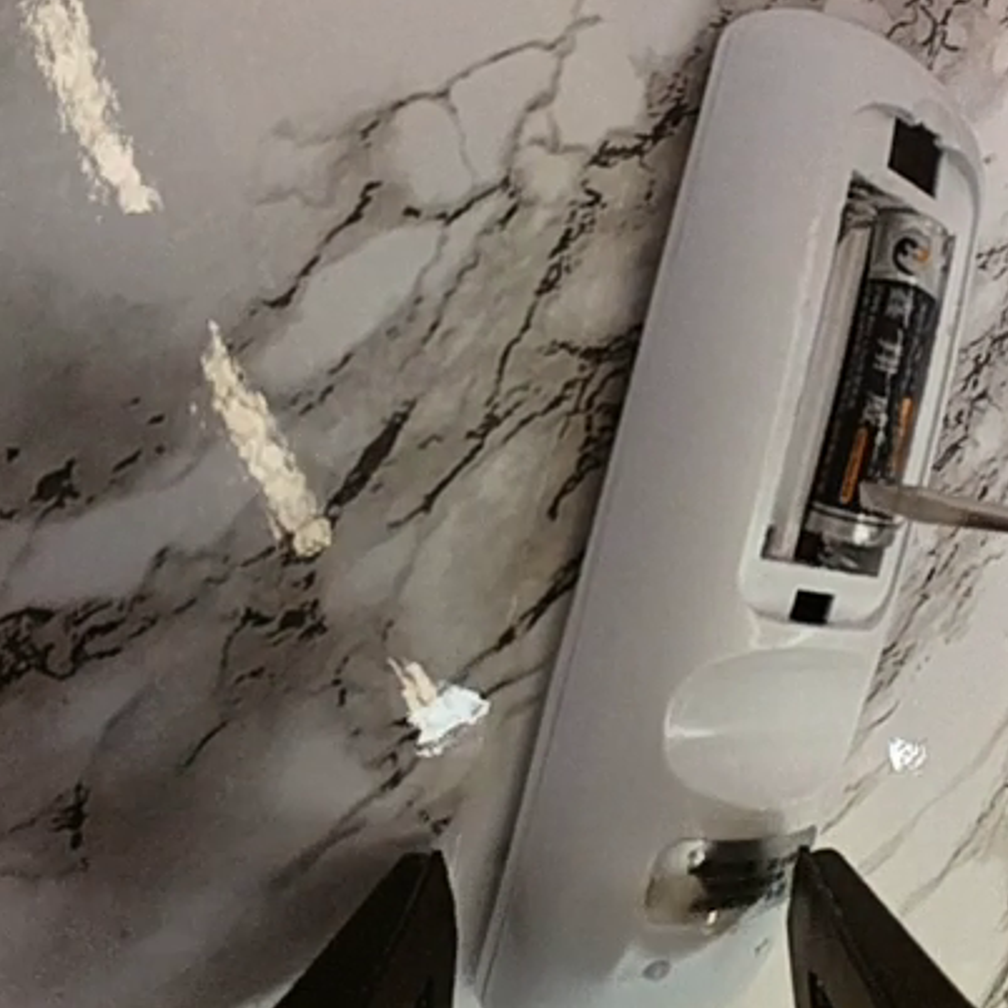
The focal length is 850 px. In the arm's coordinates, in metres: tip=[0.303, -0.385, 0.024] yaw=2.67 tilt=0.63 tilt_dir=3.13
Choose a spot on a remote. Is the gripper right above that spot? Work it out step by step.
Remote: at (673, 588)
Where the gripper would land: (621, 894)
Offset right in the image ≈ 0.007 m
Offset up in the image ≈ 0.039 m
Image right, in the arm's axes = (cos(yaw), sin(yaw)) = (cos(2.67), sin(2.67)) = (-0.891, 0.454)
Image up, in the arm's axes = (-sin(yaw), cos(yaw)) = (-0.454, -0.891)
Move = offset right × image right + offset up × image up = 0.007 × (-0.891, 0.454) + 0.039 × (-0.454, -0.891) = (-0.024, -0.032) m
Target = tip + move = (0.303, -0.385) + (-0.024, -0.032) = (0.279, -0.417) m
Distance to move = √((-0.024)² + (-0.032)²) = 0.040 m
Lined up (within 0.02 m)? 0.040 ≥ 0.02, so no
